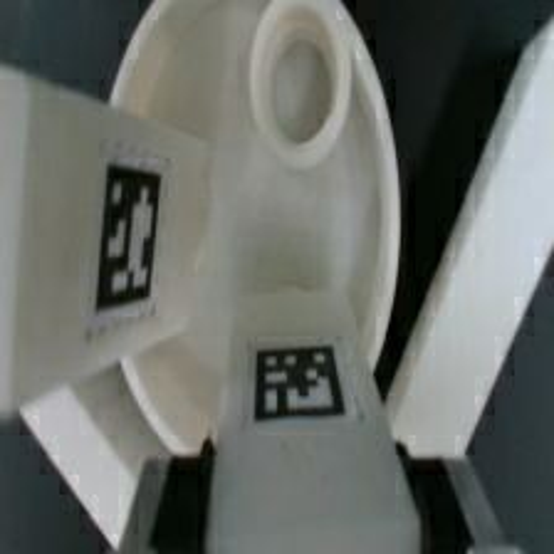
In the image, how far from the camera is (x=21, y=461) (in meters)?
0.206

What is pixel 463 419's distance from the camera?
0.398ft

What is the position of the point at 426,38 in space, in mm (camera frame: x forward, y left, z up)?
(145, -54, 49)

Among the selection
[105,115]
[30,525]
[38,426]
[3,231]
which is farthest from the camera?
[30,525]

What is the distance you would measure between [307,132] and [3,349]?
0.107 metres

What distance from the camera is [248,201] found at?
0.526 ft

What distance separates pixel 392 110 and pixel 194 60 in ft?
0.264

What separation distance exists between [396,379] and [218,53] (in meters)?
0.100

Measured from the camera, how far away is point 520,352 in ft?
0.471

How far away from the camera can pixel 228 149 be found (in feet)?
0.530

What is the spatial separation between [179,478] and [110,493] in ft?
0.328

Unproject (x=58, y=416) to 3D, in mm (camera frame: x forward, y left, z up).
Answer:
(161, 92, -33)

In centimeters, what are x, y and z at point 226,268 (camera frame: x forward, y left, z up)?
(16.4, 2.3, 0.1)

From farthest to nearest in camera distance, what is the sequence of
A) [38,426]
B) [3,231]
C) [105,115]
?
[38,426], [105,115], [3,231]

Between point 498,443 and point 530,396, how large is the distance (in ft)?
0.049

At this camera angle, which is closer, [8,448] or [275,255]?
[275,255]

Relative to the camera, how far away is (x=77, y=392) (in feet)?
0.529

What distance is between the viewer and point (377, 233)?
0.491 feet

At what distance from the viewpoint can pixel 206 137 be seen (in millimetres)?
163

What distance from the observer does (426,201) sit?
147 mm

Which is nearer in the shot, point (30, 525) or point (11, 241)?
point (11, 241)

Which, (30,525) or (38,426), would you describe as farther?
(30,525)

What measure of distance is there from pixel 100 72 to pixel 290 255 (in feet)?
0.340
